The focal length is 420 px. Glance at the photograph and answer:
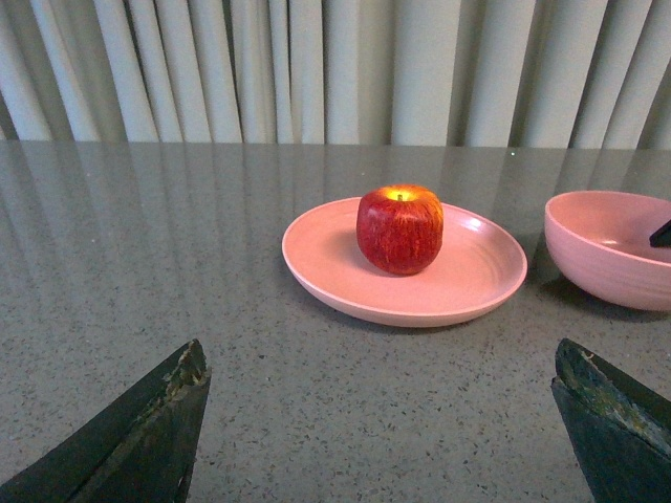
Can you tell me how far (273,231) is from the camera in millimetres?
423

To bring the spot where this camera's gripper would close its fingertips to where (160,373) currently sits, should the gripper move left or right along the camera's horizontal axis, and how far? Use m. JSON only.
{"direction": "left", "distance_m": 0.044}

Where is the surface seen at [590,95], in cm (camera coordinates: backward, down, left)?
(-68.6, -26.8, -42.3)

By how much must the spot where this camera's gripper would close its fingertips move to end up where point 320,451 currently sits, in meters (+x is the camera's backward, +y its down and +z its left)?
(-0.106, 0.075, 0.016)

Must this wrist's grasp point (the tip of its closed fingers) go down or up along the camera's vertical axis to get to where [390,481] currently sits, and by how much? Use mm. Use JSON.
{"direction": "down", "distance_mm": 83}

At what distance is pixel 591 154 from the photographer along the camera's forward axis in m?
0.691

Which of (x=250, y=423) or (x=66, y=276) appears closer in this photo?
(x=250, y=423)

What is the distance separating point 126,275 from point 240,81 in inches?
17.14

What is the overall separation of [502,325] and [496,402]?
0.247 feet

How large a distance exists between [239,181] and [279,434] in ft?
1.312

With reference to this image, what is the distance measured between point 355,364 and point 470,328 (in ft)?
0.295

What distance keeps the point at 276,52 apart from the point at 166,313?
1.603 ft

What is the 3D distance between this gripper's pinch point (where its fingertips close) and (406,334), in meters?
0.191

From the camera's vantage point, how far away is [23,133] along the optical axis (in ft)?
2.325

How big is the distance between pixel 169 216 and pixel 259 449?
1.042 feet

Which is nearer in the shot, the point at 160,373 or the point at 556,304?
the point at 160,373

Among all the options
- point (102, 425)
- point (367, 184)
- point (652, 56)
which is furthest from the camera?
point (652, 56)

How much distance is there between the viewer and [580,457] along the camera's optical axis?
0.089m

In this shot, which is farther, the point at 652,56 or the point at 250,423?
the point at 652,56

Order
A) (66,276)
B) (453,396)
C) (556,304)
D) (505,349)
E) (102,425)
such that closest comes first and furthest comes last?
(102,425) < (453,396) < (505,349) < (556,304) < (66,276)

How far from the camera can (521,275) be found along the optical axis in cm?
30.4

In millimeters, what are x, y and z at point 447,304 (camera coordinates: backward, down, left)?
(-311, 35, -83)

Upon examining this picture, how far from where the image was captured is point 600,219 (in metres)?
0.377

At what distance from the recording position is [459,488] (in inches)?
7.54

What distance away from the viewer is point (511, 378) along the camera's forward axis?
0.827 feet

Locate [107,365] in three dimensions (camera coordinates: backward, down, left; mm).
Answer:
(-257, 67, 141)

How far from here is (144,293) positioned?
32.4 centimetres
